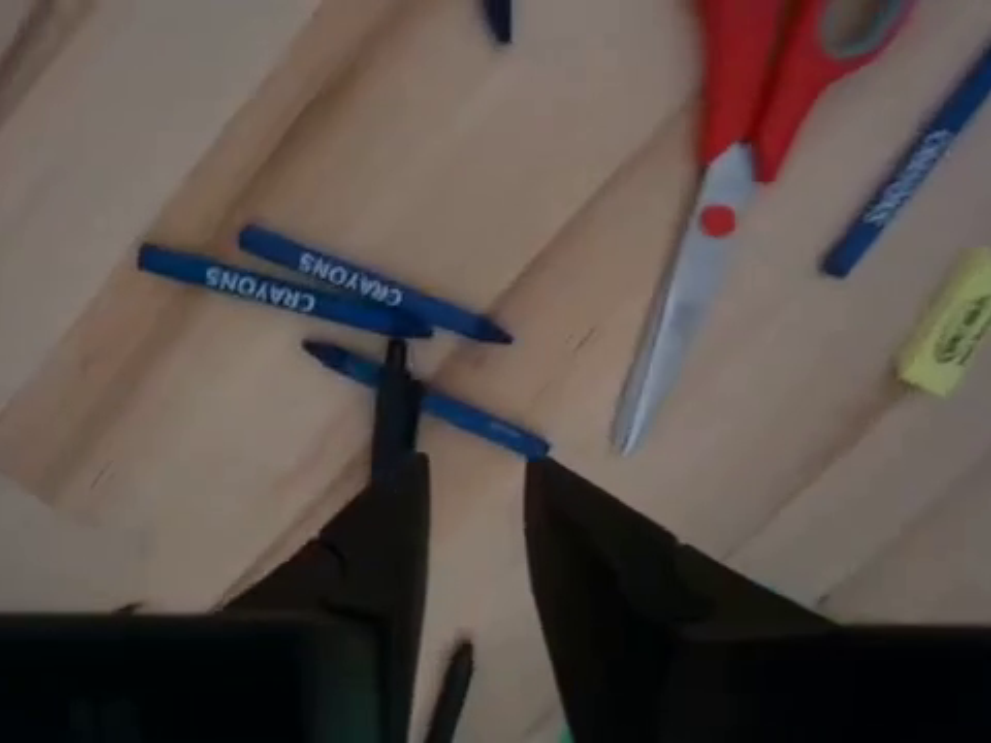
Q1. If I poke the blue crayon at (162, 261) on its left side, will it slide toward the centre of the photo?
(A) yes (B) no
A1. A

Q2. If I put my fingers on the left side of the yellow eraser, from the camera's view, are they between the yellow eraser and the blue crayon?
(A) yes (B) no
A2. A

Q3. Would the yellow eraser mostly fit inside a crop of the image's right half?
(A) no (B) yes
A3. B

